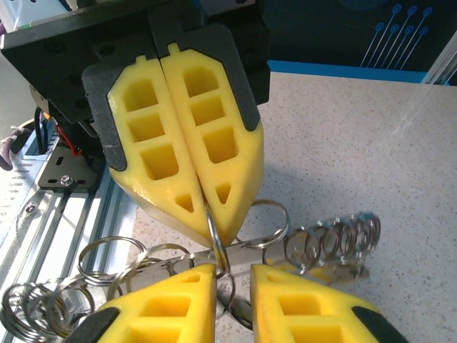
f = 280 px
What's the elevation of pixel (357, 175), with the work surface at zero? 0.0 centimeters
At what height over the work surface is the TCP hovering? 21.0 centimeters
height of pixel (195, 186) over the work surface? 23.4 centimeters
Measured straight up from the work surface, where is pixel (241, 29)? 25.1 centimeters
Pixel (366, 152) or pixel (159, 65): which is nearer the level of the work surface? Pixel (366, 152)
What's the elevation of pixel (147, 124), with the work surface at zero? 24.1 centimeters
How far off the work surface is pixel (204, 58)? 25.5 centimeters
